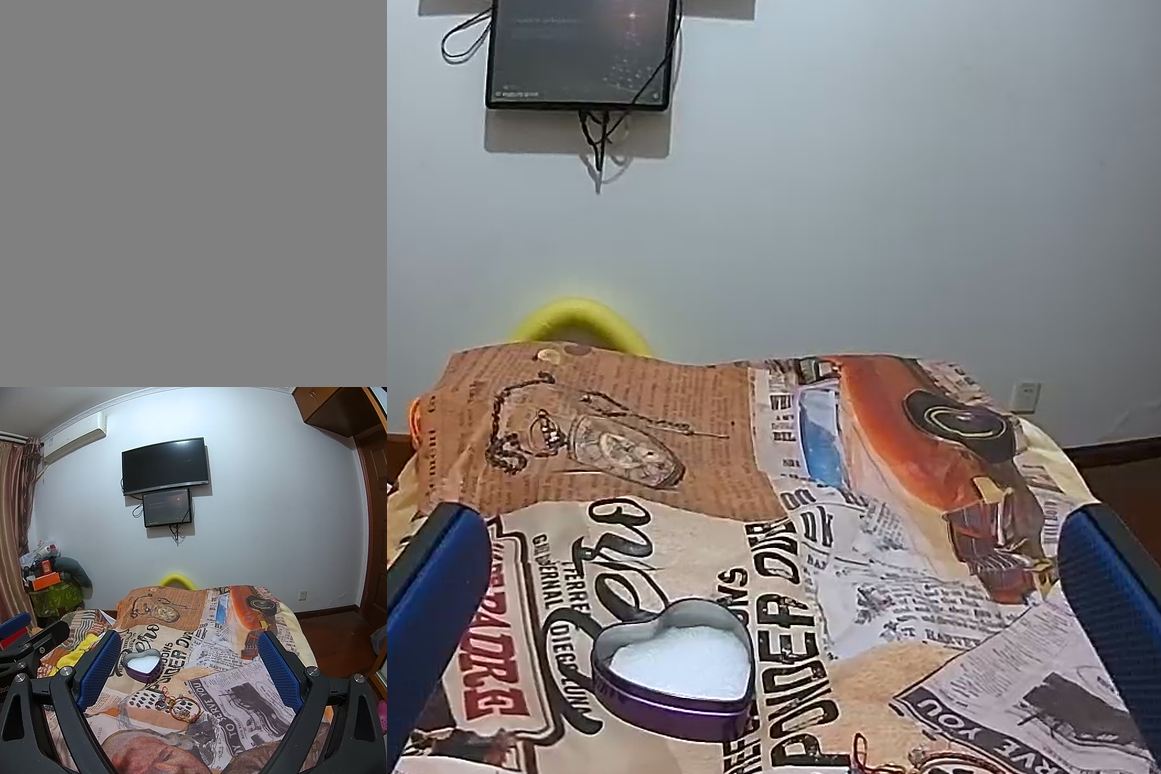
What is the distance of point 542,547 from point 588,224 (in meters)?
1.047

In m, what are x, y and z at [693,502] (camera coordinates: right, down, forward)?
(-0.076, 0.109, 0.631)

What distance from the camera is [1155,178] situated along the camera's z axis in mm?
1712

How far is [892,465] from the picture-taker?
0.817 meters

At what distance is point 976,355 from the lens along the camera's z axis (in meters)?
1.778

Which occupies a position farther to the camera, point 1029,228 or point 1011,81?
point 1029,228

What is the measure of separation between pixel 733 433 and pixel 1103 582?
77.1cm

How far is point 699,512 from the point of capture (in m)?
0.616

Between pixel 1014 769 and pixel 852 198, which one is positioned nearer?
pixel 1014 769

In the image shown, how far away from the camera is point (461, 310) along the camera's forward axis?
4.744 ft

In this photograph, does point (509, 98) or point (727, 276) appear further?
point (727, 276)

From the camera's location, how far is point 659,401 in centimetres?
86.2

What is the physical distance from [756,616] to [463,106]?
51.51 inches

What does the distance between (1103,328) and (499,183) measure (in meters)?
1.687

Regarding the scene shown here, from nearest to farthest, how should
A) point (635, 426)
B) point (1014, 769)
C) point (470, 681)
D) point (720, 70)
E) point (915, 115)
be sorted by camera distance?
1. point (1014, 769)
2. point (470, 681)
3. point (635, 426)
4. point (720, 70)
5. point (915, 115)

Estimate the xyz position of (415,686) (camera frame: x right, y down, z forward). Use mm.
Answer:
(-50, 44, 80)

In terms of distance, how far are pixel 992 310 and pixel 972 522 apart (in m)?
1.129

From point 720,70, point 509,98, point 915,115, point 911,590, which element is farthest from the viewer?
point 915,115

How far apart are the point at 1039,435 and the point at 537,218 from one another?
3.708ft

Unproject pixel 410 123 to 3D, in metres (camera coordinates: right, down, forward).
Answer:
(-0.814, -0.566, 1.270)

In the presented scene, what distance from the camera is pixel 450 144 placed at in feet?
4.294

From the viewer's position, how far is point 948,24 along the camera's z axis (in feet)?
4.716

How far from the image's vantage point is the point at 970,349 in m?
1.768
